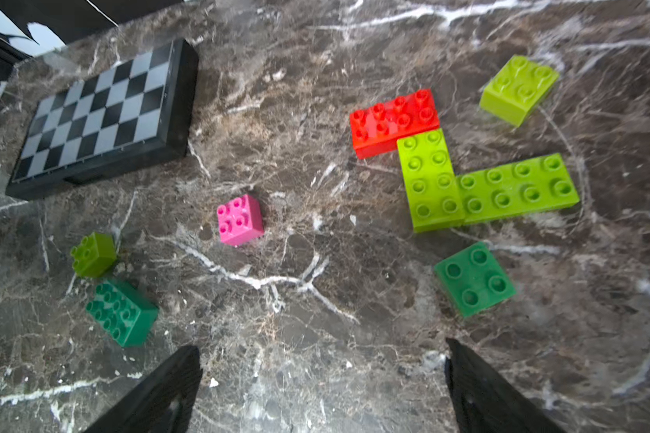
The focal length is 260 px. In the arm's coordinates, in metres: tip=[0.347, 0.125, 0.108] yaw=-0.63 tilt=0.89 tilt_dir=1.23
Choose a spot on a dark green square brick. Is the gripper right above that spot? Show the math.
Dark green square brick: pixel (473, 280)
Going straight down, the gripper lands at: (368, 338)
Gap right in the picture ≈ 0.067 m
Gap up in the picture ≈ 0.032 m
Picture right, in the arm's axes = (cos(yaw), sin(yaw)) = (cos(-0.63), sin(-0.63)) = (0.808, -0.589)
Picture up, in the arm's axes = (-sin(yaw), cos(yaw)) = (0.589, 0.808)
Move = gap right * picture right + gap up * picture up = 0.067 * (0.808, -0.589) + 0.032 * (0.589, 0.808) = (0.073, -0.014) m
New position = tip + move = (0.347, 0.125) + (0.073, -0.014) = (0.420, 0.111) m
Distance to move = sqrt(0.073^2 + (-0.014)^2) = 0.074 m
Lined up (within 0.02 m)? 0.074 >= 0.02, so no
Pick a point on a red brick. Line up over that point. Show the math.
Red brick: pixel (393, 122)
Going straight down, the gripper lands at: (368, 338)
Gap right in the picture ≈ 0.032 m
Gap up in the picture ≈ 0.145 m
Picture right, in the arm's axes = (cos(yaw), sin(yaw)) = (cos(-0.63), sin(-0.63)) = (0.808, -0.589)
Picture up, in the arm's axes = (-sin(yaw), cos(yaw)) = (0.589, 0.808)
Move = gap right * picture right + gap up * picture up = 0.032 * (0.808, -0.589) + 0.145 * (0.589, 0.808) = (0.111, 0.098) m
New position = tip + move = (0.347, 0.125) + (0.111, 0.098) = (0.458, 0.223) m
Distance to move = sqrt(0.111^2 + 0.098^2) = 0.148 m
Already lined up (within 0.02 m)? 0.148 >= 0.02, so no
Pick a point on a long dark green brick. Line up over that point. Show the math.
Long dark green brick: pixel (122, 313)
Going straight down, the gripper lands at: (368, 338)
Gap right in the picture ≈ -0.211 m
Gap up in the picture ≈ 0.013 m
Picture right, in the arm's axes = (cos(yaw), sin(yaw)) = (cos(-0.63), sin(-0.63)) = (0.808, -0.589)
Picture up, in the arm's axes = (-sin(yaw), cos(yaw)) = (0.589, 0.808)
Move = gap right * picture right + gap up * picture up = -0.211 * (0.808, -0.589) + 0.013 * (0.589, 0.808) = (-0.163, 0.135) m
New position = tip + move = (0.347, 0.125) + (-0.163, 0.135) = (0.184, 0.260) m
Distance to move = sqrt((-0.163)^2 + 0.135^2) = 0.212 m
Already lined up (within 0.02 m)? 0.212 >= 0.02, so no
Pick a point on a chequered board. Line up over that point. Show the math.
Chequered board: pixel (104, 114)
Going straight down, the gripper lands at: (368, 338)
Gap right in the picture ≈ -0.305 m
Gap up in the picture ≈ 0.226 m
Picture right, in the arm's axes = (cos(yaw), sin(yaw)) = (cos(-0.63), sin(-0.63)) = (0.808, -0.589)
Picture up, in the arm's axes = (-sin(yaw), cos(yaw)) = (0.589, 0.808)
Move = gap right * picture right + gap up * picture up = -0.305 * (0.808, -0.589) + 0.226 * (0.589, 0.808) = (-0.113, 0.362) m
New position = tip + move = (0.347, 0.125) + (-0.113, 0.362) = (0.234, 0.487) m
Distance to move = sqrt((-0.113)^2 + 0.362^2) = 0.379 m
Already lined up (within 0.02 m)? 0.379 >= 0.02, so no
